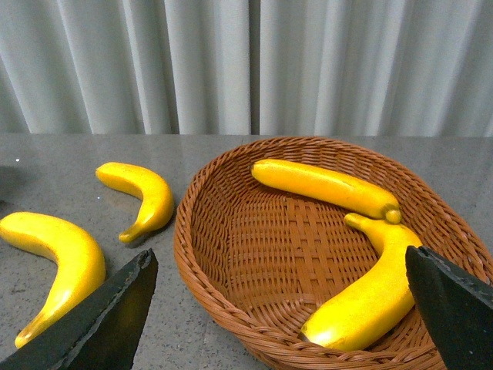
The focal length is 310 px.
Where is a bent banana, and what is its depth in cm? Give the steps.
Pixel: (344, 190)
Opposite edges: (254, 164), (399, 208)
Size in the image = sqrt((399 - 254)^2 + (208 - 164)^2) = 152 px
Physical size: about 17.7 cm
Depth = focal length * physical size / size in the image = 310 * 17.7 / 152 = 36.1 cm
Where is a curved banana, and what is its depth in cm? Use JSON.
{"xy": [45, 235], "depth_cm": 31.0}
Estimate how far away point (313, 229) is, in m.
0.350
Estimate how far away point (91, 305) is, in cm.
7.2
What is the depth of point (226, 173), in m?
0.392
